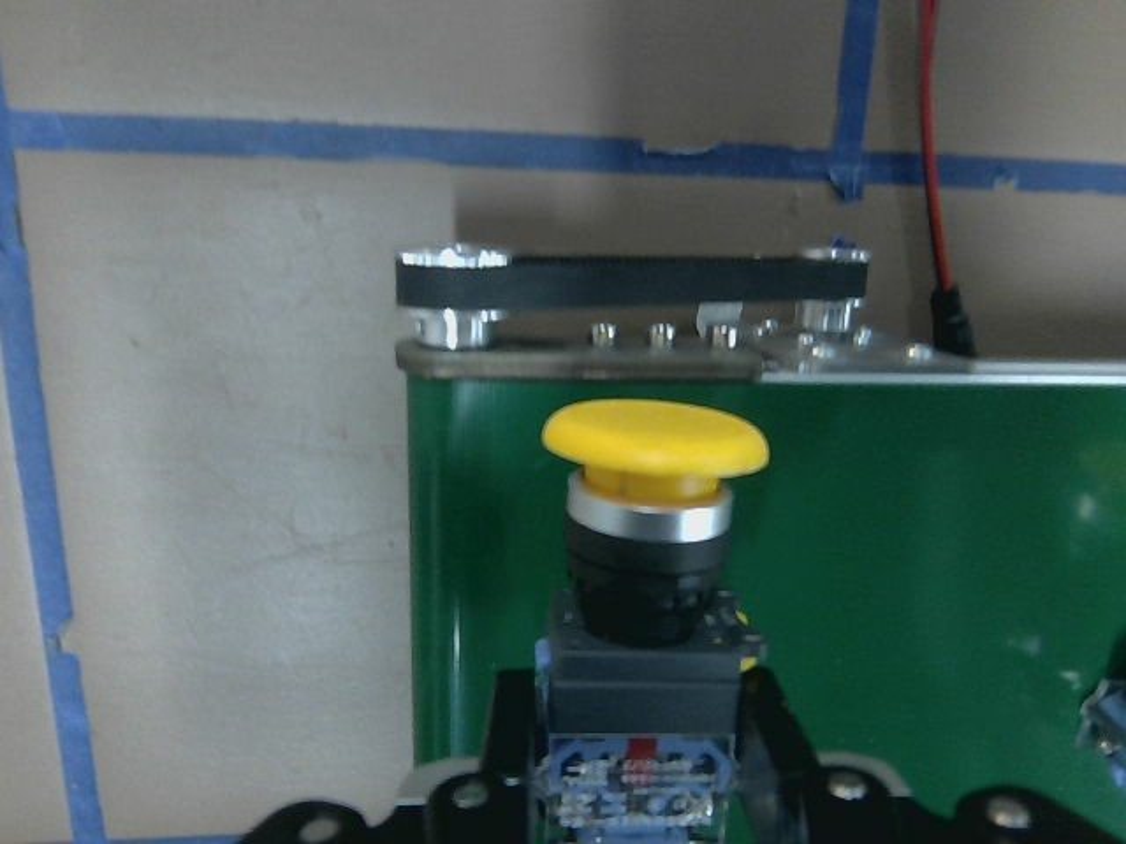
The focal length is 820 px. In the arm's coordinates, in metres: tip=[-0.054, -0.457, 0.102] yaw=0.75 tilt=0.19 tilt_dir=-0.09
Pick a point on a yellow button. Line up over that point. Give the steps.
Yellow button: pixel (643, 449)
Where the gripper would land: (631, 717)
Error right in the image ≈ 0.002 m
Error up in the image ≈ 0.057 m
Image right, in the arm's axes = (cos(yaw), sin(yaw)) = (cos(0.75), sin(0.75)) = (0.732, 0.682)
Image up, in the arm's axes = (-sin(yaw), cos(yaw)) = (-0.682, 0.732)
Move = error right × image right + error up × image up = 0.002 × (0.732, 0.682) + 0.057 × (-0.682, 0.732) = (-0.037, 0.043) m
Goal = tip + move = (-0.054, -0.457) + (-0.037, 0.043) = (-0.091, -0.414) m
Length of the move = √((-0.037)² + 0.043²) = 0.057 m
Lined up before moving (within 0.02 m)? 0.057 ≥ 0.02, so no
